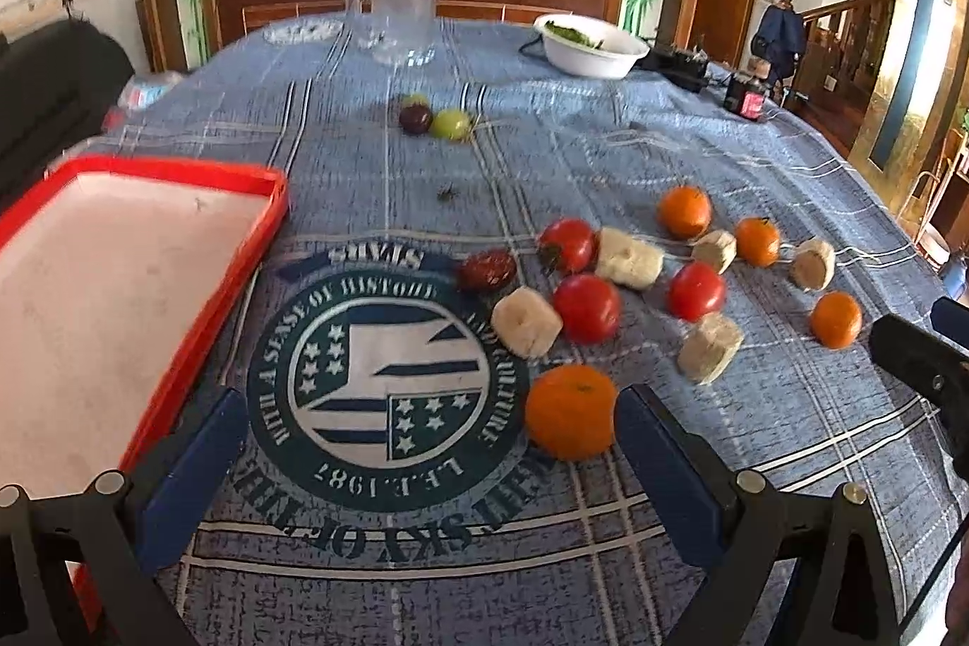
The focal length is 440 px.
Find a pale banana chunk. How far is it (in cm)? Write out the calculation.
Position in the image: (528, 326)
Edges: (502, 299), (550, 347)
Size in pixels = sqrt((550 - 502)^2 + (347 - 299)^2) = 68 px
Physical size ≈ 2.9 cm
Distance = focal length * physical size / size in pixels = 440 * 2.9 / 68 = 18.8 cm
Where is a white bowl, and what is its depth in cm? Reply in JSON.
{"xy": [586, 64], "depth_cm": 44.8}
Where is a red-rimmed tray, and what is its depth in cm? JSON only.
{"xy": [89, 386], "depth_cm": 14.3}
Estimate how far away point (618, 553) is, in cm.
11.5
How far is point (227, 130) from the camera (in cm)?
32.6
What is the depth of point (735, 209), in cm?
27.5
